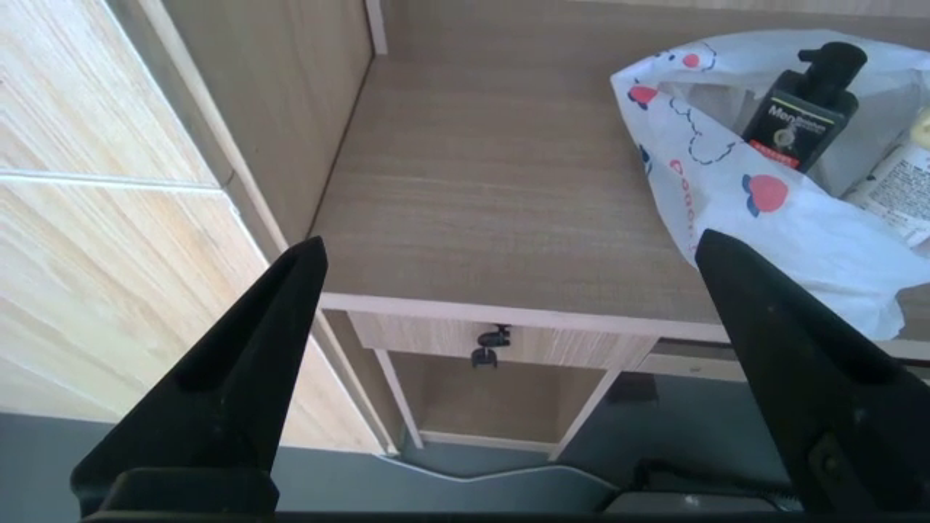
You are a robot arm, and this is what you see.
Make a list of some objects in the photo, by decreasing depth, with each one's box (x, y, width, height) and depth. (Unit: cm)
wooden cabinet: [0, 0, 930, 458], 45.2 cm
black plastic clip: [471, 324, 39, 44], 43.8 cm
black pump bottle: [743, 42, 125, 131], 37.8 cm
white plastic bag: [612, 31, 318, 309], 36.7 cm

